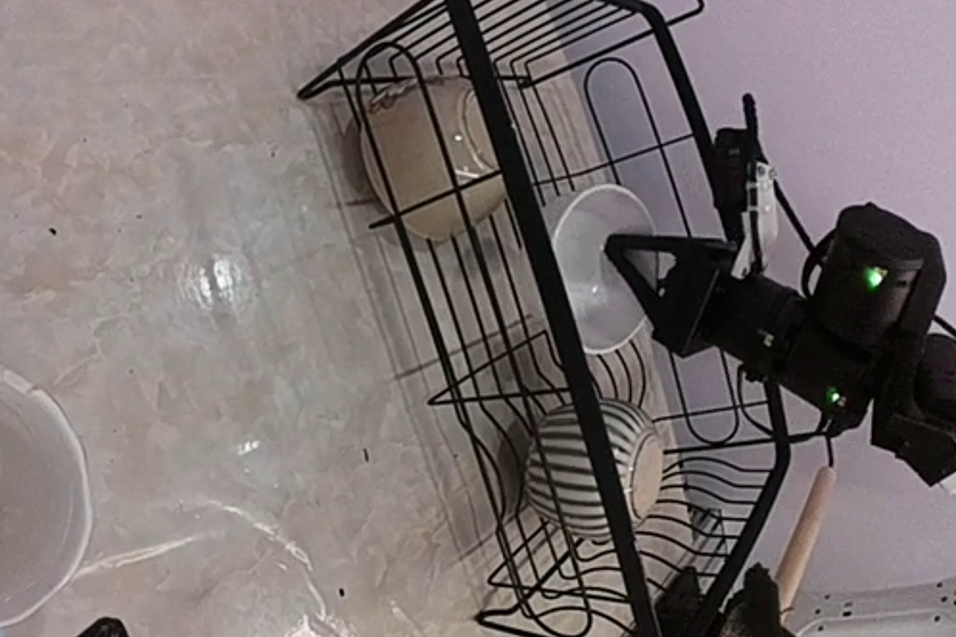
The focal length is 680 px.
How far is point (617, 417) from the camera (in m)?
0.435
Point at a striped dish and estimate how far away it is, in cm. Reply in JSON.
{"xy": [557, 469], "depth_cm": 45.2}
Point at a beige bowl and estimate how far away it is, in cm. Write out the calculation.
Location: (400, 119)
Edge pixels: (405, 84), (453, 235)
Apparent span = sqrt((453 - 405)^2 + (235 - 84)^2) = 158 px
Actual span: about 10.3 cm
Depth = focal length * actual span / apparent span = 680 * 10.3 / 158 = 44.3 cm
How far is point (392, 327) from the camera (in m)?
0.449
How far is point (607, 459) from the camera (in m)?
0.330
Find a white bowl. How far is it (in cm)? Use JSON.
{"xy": [609, 315], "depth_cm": 45.4}
